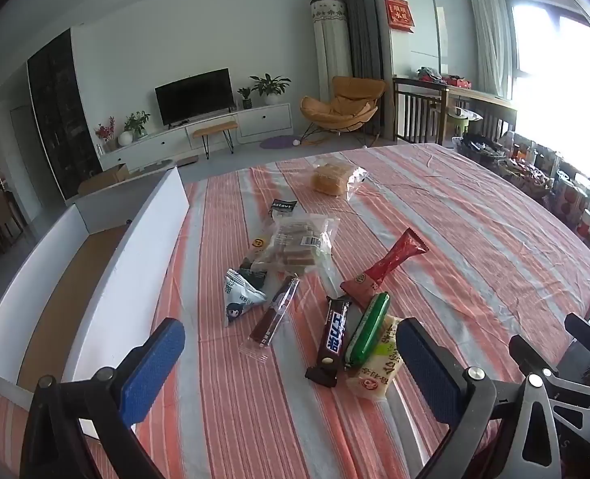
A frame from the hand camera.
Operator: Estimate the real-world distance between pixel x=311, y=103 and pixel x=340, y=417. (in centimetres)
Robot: Approx. 237.1 centimetres.
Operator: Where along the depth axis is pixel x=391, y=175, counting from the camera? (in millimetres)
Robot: Approx. 565 millimetres.
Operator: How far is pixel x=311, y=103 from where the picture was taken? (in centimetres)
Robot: Approx. 207.5 centimetres.
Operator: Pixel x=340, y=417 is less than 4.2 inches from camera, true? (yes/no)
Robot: No.
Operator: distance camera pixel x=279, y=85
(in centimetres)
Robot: Approx. 252.2 centimetres.
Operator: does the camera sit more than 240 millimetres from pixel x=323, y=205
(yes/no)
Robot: Yes.
